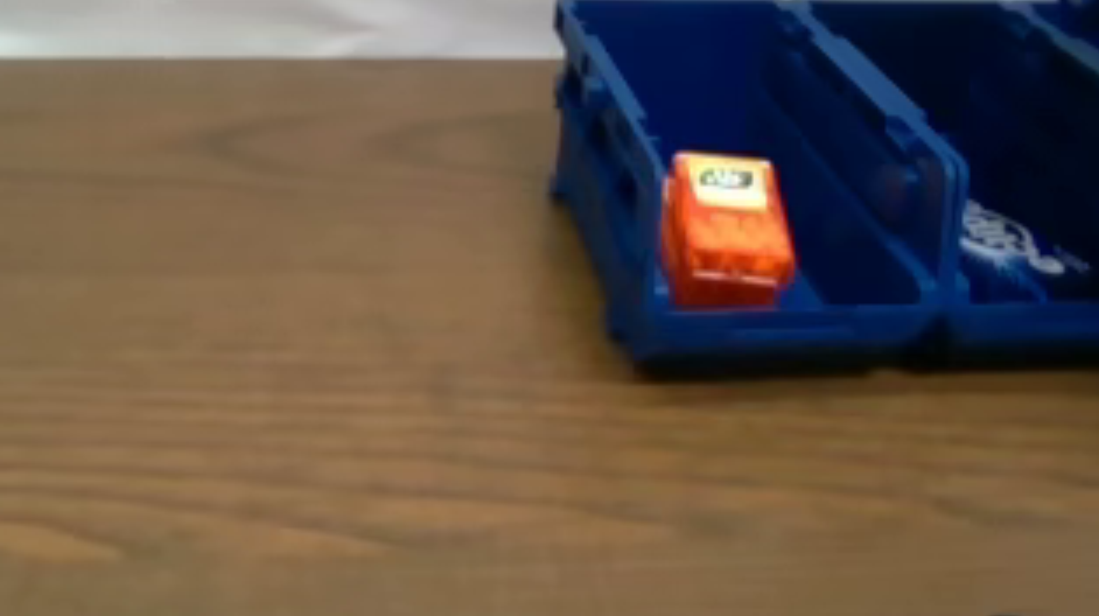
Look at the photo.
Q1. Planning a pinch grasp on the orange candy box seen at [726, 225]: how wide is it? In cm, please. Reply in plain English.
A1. A grasp on the orange candy box seen at [726, 225] requires a jaw opening of about 4.2 centimeters.

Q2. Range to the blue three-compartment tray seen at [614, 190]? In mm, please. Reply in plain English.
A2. The range from the camera to the blue three-compartment tray seen at [614, 190] is 403 millimeters.

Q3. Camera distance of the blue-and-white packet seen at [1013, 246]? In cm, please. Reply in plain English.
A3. The camera sees the blue-and-white packet seen at [1013, 246] at a depth of 42.1 centimeters.

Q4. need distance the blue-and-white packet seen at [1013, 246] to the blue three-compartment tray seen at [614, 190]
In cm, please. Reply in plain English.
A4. The distance from the blue-and-white packet seen at [1013, 246] to the blue three-compartment tray seen at [614, 190] is 15.5 centimeters.

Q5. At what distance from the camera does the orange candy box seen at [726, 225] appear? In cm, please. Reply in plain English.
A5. The orange candy box seen at [726, 225] appears at a camera distance of 38.5 centimeters.

